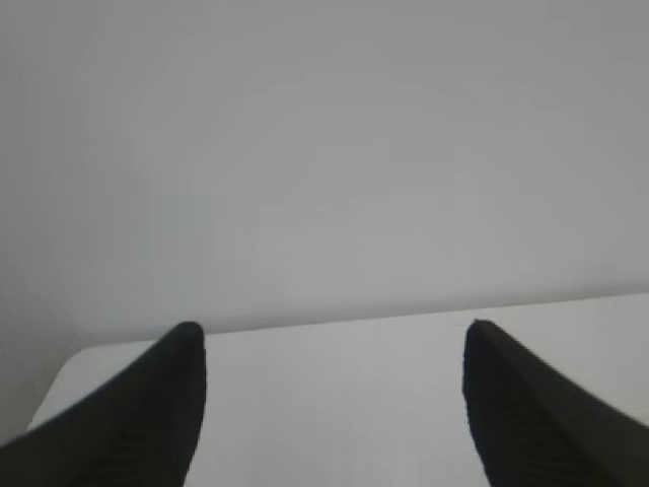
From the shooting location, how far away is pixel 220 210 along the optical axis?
1.628ft

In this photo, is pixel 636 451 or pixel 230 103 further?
pixel 230 103

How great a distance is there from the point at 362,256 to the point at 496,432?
1.414 ft

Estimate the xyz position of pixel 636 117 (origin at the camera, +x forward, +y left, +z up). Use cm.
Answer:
(43.5, -26.9, 9.5)

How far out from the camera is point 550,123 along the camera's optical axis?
0.438 meters

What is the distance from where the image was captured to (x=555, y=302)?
1.863ft

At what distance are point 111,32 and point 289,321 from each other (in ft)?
1.143

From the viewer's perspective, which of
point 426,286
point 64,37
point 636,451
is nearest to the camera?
point 636,451

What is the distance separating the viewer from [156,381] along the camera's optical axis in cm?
8.8

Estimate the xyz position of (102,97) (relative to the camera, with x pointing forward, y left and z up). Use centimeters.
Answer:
(42.5, 18.7, 10.9)

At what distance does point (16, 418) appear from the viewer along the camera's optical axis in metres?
0.662

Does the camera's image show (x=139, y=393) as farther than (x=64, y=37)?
No

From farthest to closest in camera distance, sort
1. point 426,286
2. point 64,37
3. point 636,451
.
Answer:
point 426,286, point 64,37, point 636,451

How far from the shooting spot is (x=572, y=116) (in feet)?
1.424

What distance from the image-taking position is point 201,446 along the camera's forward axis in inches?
17.61

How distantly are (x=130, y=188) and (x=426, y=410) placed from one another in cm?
34.4

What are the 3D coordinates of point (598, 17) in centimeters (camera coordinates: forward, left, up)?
(38.6, -21.0, 16.0)

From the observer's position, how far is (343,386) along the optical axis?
0.484 m

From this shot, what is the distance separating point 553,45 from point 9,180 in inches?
19.36

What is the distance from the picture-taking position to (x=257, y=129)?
44.2 cm

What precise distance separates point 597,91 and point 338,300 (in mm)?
325

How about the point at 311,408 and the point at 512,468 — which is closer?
the point at 512,468

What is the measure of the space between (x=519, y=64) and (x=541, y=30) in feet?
0.092
